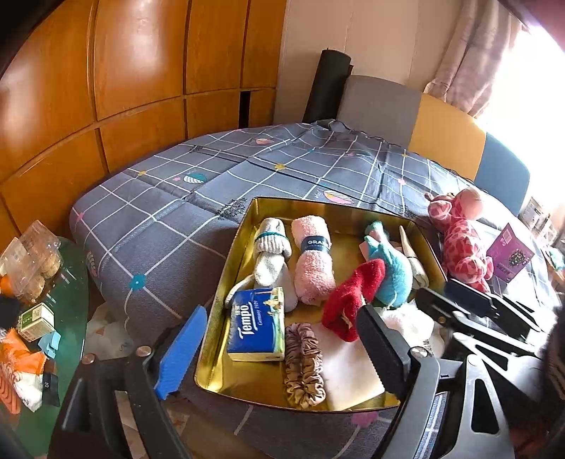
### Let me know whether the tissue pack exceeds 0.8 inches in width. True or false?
true

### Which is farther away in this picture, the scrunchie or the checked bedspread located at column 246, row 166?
The checked bedspread sits farther back.

